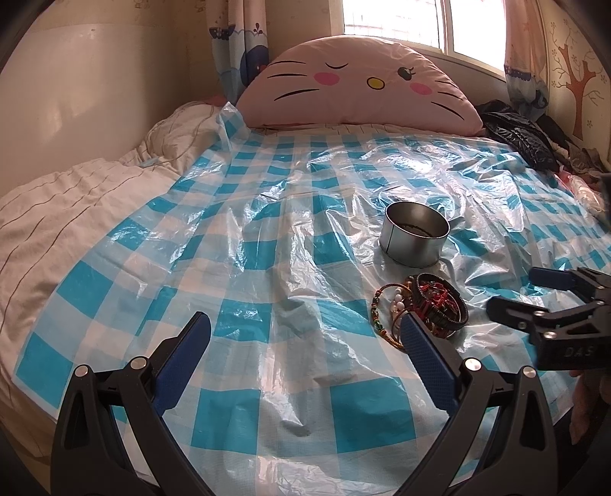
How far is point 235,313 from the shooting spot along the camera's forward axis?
9.35 inches

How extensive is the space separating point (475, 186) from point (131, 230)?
2.408 ft

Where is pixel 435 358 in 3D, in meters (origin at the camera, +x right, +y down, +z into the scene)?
(0.051, 0.042, 0.073)

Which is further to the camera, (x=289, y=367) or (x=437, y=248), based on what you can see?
(x=437, y=248)

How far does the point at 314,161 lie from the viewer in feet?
1.995

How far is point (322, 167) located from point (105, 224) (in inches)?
19.17

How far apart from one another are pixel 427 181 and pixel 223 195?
1.472ft

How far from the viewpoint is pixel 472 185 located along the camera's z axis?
485mm

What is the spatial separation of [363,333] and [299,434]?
0.112 m

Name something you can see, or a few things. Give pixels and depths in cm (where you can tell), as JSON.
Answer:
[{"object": "round metal tin", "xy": [416, 239], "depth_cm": 27.1}, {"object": "blue checked plastic sheet", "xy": [267, 267], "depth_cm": 30.1}, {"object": "white striped quilt", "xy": [57, 206]}, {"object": "pink cat-face pillow", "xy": [359, 92], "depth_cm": 75.5}]

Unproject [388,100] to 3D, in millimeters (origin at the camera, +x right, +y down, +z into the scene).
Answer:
(335, -586, 750)

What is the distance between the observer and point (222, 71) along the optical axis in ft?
2.414

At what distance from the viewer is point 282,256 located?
0.305 m

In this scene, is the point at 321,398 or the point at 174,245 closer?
the point at 321,398

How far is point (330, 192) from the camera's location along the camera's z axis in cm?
44.7

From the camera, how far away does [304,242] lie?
1.064 feet

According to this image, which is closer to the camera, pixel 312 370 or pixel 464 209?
pixel 312 370

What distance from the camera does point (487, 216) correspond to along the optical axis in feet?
1.051
